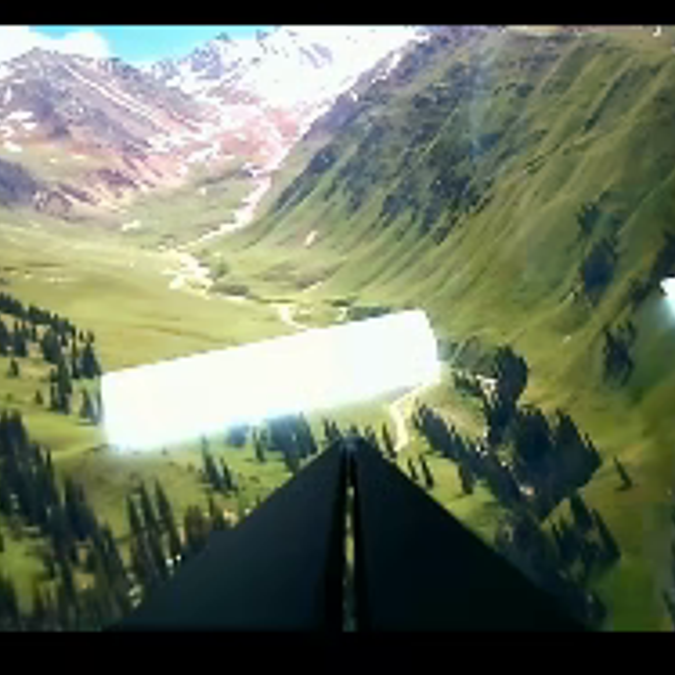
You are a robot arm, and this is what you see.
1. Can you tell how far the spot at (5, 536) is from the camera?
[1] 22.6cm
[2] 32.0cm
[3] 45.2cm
[3] 45.2cm
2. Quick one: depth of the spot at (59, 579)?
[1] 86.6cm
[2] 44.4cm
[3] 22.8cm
[2] 44.4cm
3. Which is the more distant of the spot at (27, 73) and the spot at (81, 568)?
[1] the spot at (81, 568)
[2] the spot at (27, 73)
[2] the spot at (27, 73)
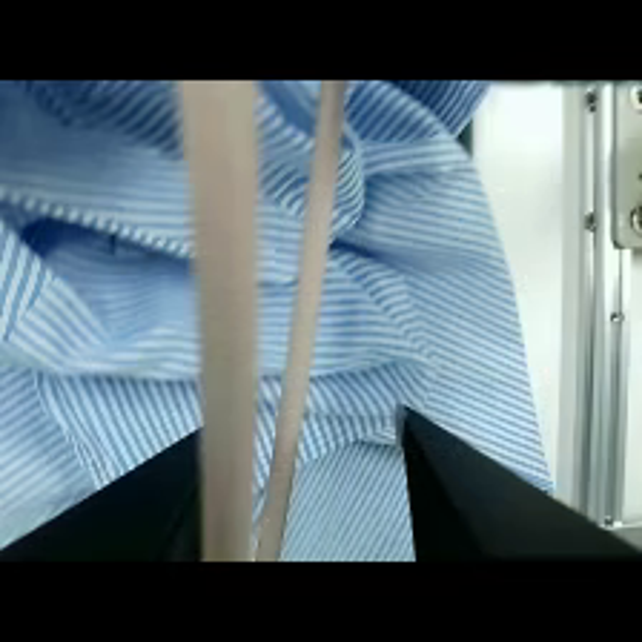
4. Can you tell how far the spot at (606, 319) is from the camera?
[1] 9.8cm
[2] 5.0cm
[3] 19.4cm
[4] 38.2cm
[4] 38.2cm
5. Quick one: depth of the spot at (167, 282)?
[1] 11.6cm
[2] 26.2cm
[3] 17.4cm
[2] 26.2cm
